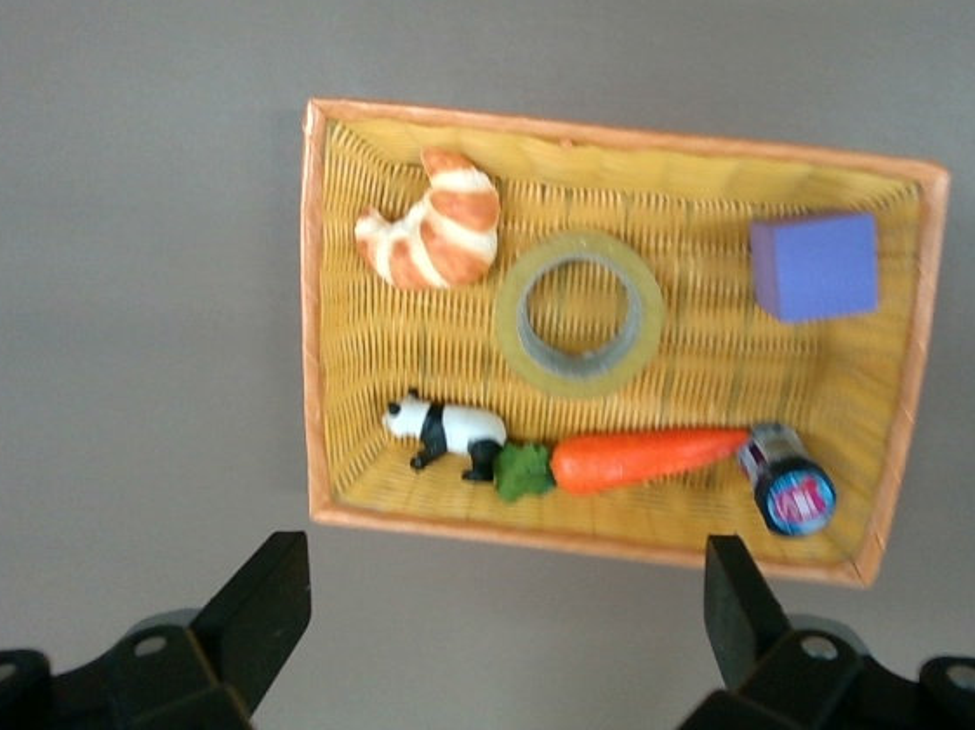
(1) A list of the two items meant to run from right to left was accidentally written left to right. Which item heads that mistaken list, the tape or the croissant?
Solution: the croissant
(2) In a photo editor, should I drag the croissant right or left to bring it horizontally closer to the tape?
Solution: right
(3) Measuring x from the photo's centre, increasing to the right, is the basket at column 680, row 199's horizontal error positive or negative?
Solution: positive
(4) Would the gripper need to open wider for the basket at column 680, row 199 than for the tape?
Solution: yes
(5) If the camera had to dodge the basket at column 680, row 199, which way should it dodge, left or right?
Solution: left
